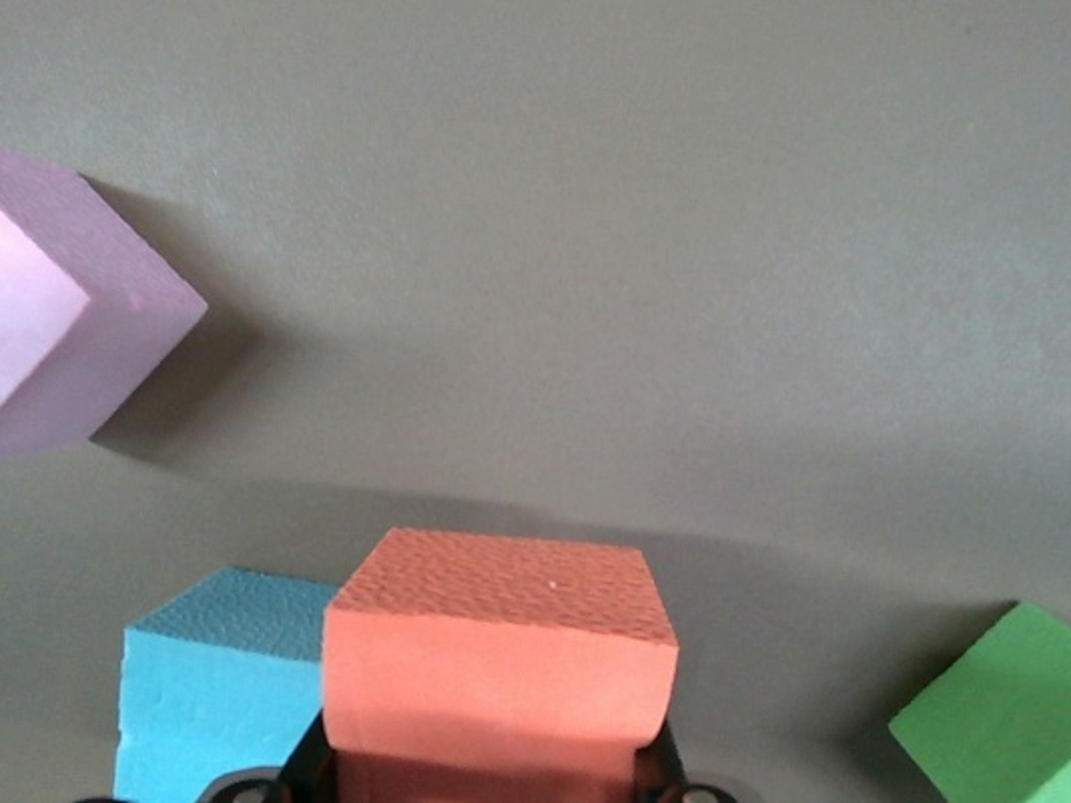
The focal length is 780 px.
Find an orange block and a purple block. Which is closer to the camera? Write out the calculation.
Orange block: at (500, 671), depth ≈ 13.1 cm
Purple block: at (37, 306), depth ≈ 18.7 cm
Depths: 13.1 < 18.7
Closer: orange block
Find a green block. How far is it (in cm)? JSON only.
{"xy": [1047, 737], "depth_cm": 20.3}
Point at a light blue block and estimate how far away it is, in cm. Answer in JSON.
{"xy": [219, 693], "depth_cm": 20.4}
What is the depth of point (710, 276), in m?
0.235
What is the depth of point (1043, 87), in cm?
22.1
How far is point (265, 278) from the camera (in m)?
0.242
